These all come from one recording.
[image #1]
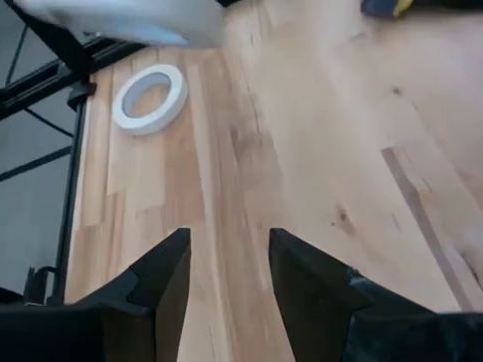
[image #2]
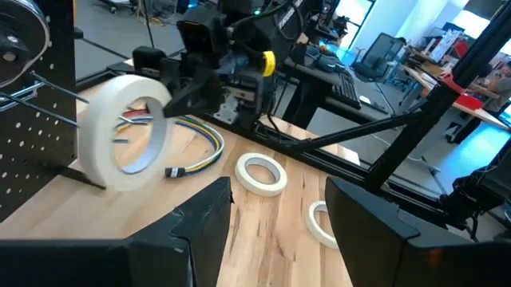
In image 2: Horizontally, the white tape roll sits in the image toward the left.
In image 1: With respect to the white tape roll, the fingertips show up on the right side of the frame.
